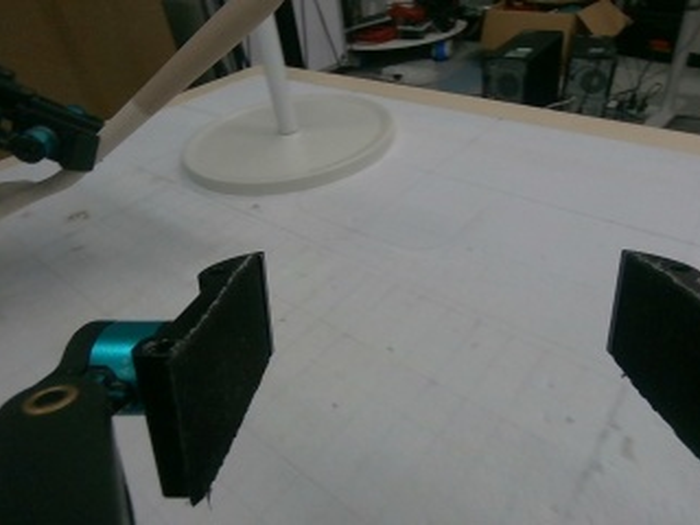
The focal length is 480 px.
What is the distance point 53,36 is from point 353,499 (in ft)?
6.32

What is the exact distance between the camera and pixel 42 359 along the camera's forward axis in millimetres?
286

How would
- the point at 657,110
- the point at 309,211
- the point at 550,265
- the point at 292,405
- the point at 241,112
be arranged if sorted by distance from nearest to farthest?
the point at 292,405
the point at 550,265
the point at 309,211
the point at 241,112
the point at 657,110

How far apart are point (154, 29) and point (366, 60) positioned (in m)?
1.44

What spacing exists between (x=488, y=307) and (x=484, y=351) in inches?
1.29

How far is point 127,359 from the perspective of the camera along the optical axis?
0.248 feet

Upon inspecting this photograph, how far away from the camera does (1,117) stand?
0.27 meters

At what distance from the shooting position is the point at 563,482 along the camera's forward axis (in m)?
0.18

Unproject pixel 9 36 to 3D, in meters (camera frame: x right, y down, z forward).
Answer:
(-1.049, -0.703, 1.564)

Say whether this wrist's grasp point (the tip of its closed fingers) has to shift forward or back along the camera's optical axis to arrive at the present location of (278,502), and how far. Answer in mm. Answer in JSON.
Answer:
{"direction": "forward", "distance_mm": 86}

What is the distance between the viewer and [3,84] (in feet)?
0.89

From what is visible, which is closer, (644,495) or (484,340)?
(644,495)

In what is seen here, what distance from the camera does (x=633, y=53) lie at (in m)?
2.35

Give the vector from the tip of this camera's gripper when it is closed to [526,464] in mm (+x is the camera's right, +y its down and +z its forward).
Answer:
(55, 78, 81)

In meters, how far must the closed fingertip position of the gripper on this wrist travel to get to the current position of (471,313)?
0.16

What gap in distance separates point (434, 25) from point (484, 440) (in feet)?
10.54

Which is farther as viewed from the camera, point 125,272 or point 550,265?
point 125,272

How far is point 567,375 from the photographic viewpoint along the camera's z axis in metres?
0.22

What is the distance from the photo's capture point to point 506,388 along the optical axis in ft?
0.73

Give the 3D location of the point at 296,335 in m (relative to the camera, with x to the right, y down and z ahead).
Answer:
(-0.029, 0.041, 0.271)

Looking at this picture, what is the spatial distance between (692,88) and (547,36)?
892mm

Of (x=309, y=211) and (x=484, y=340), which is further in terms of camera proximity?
(x=309, y=211)

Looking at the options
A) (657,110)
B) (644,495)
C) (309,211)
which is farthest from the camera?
(657,110)

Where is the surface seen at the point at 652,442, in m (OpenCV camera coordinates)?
(0.128, 0.077, 0.190)

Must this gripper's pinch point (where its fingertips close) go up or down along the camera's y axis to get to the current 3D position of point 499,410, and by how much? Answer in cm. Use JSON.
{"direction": "down", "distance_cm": 6.2}

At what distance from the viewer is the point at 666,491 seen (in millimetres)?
174

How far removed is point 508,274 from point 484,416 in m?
0.10
